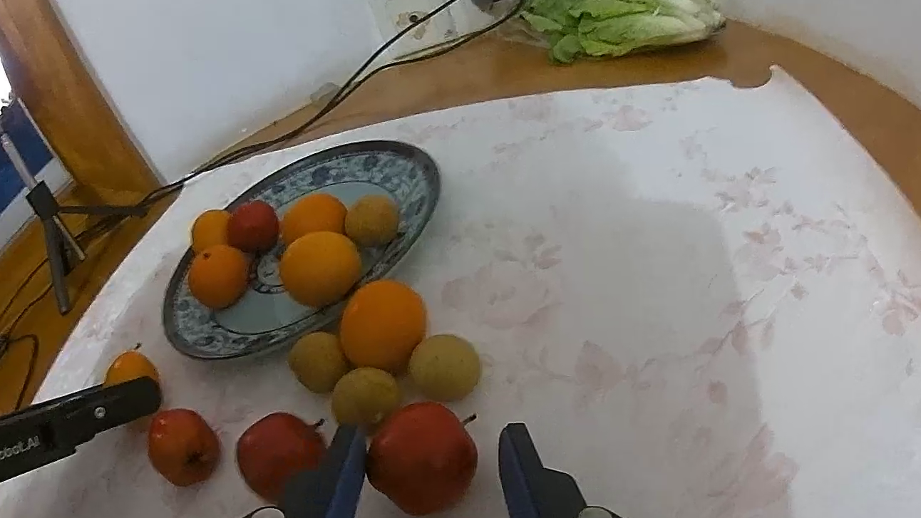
Looking at the picture, what's the actual width of the red apple near (423, 454)? (Unit: cm) Roughly is fine. Just the number.
3
Tell me how far into the scene the red apple near (423, 454) sits, measured from the camera. (Unit: cm) Roughly is fine. Just the number.
11
How far is the round blue-patterned ceramic plate near (264, 318) to the red apple near (423, 454)? (Unit: cm) Roughly is fine. Just the number.
13
